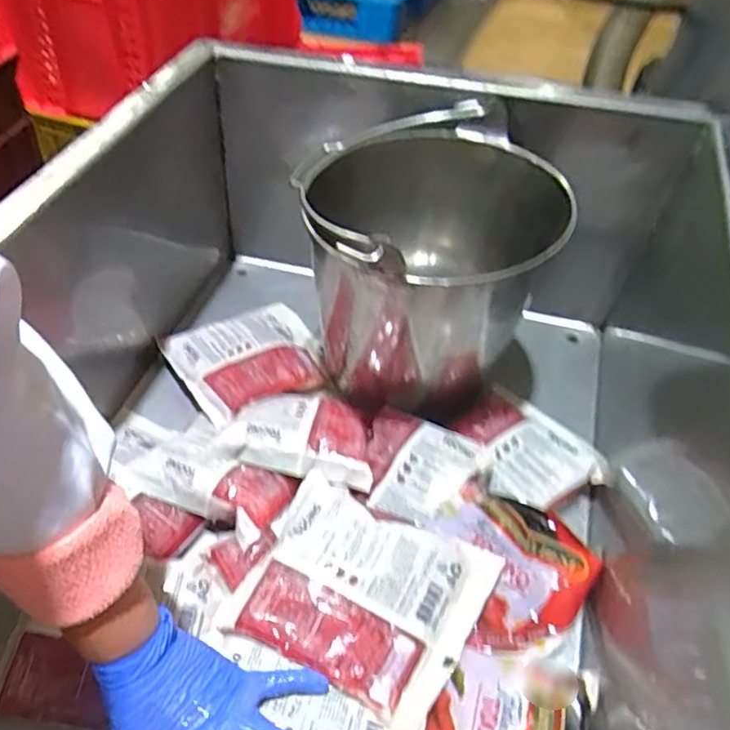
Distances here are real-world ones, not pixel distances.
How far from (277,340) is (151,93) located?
25.4 cm

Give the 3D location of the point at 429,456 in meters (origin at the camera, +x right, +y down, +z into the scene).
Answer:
(0.053, 0.083, 0.526)

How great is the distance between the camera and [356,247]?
0.456 meters

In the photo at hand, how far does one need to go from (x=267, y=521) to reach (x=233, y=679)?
0.138m

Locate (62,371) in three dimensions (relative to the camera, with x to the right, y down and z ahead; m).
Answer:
(-0.182, 0.005, 0.346)

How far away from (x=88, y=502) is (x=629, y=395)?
0.587 metres

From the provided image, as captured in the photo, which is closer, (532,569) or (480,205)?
(532,569)

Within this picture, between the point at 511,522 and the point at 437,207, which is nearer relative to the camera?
the point at 511,522

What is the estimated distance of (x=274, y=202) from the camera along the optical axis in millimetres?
735

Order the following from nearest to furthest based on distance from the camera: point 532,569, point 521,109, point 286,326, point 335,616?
point 335,616 < point 532,569 < point 521,109 < point 286,326

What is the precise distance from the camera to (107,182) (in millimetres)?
760

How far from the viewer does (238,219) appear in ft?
2.489

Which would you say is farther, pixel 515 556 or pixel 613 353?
pixel 613 353

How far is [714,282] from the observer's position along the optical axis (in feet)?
2.182

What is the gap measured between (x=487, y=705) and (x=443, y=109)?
49.4cm

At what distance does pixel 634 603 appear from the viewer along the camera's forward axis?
1.523 ft

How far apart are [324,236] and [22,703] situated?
1.354 ft

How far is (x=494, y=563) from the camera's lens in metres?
0.454

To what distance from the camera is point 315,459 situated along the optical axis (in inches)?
20.42

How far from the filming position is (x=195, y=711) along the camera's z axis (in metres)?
0.349

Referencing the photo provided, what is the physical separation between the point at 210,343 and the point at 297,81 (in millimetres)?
269

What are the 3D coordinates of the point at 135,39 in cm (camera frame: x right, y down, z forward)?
(-36.5, -49.6, 100.1)

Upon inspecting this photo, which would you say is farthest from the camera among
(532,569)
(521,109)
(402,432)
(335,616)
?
(521,109)
